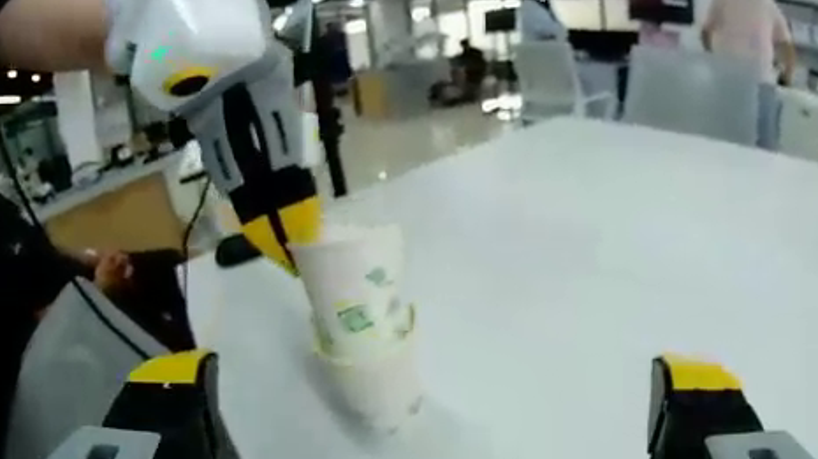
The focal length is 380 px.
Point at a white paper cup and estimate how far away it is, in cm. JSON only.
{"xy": [350, 268], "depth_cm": 19.0}
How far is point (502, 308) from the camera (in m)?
0.375
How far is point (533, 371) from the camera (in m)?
0.290
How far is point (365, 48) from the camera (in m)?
5.499
